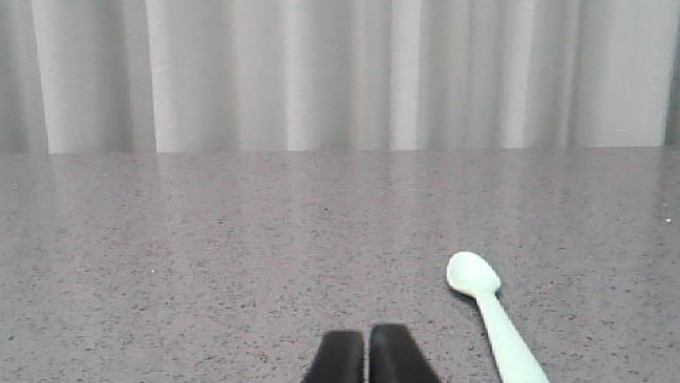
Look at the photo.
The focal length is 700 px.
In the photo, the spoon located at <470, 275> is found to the right of the gripper.
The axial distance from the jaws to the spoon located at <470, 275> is 28.9 centimetres.
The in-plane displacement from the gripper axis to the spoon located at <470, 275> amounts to 7.3 centimetres right and 13.7 centimetres down.
